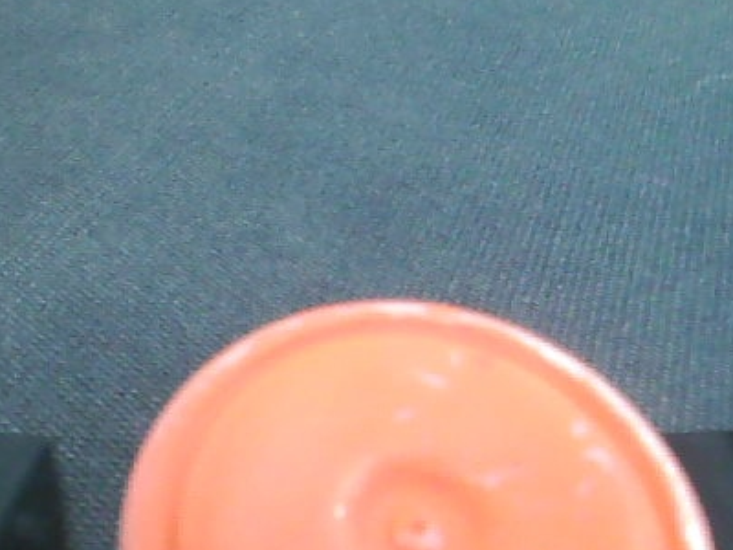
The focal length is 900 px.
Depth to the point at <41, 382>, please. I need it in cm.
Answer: 16.2 cm
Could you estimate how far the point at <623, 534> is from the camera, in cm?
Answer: 7.8 cm
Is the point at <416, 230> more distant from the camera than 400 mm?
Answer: nope
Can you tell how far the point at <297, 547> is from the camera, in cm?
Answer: 7.8 cm
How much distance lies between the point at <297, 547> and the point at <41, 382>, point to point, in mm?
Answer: 100 mm
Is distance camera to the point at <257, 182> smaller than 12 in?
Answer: yep
